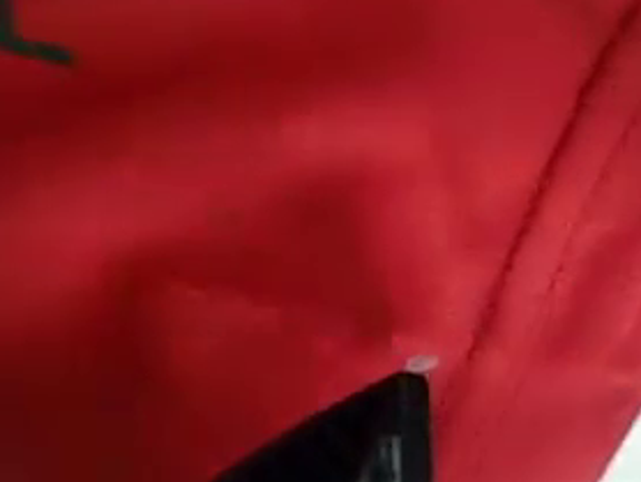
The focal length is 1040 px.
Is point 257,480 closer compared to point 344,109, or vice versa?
point 257,480

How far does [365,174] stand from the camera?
145 millimetres

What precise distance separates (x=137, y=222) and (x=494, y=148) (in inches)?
1.96

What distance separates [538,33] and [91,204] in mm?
64

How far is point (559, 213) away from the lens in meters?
0.14

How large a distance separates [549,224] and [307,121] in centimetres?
3.6

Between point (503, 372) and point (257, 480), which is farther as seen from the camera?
point (503, 372)

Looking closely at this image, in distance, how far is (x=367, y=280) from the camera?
0.15 meters

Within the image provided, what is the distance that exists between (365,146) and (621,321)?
0.150ft

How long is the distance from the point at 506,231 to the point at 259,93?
1.54 inches

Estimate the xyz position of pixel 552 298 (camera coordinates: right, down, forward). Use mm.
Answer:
(33, 8, 147)

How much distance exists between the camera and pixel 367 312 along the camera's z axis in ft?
0.49

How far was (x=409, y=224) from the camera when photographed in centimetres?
14.7

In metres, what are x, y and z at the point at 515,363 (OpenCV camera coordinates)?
(0.029, 0.018, 0.152)

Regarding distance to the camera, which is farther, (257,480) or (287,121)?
(287,121)

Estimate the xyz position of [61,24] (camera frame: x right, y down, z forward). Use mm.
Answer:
(-33, -28, 142)

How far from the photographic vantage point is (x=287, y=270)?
5.89 inches

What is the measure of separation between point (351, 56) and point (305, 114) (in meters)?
0.01

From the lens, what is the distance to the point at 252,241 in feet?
0.49

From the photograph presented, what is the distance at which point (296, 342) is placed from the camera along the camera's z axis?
0.15m

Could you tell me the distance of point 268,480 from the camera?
113mm
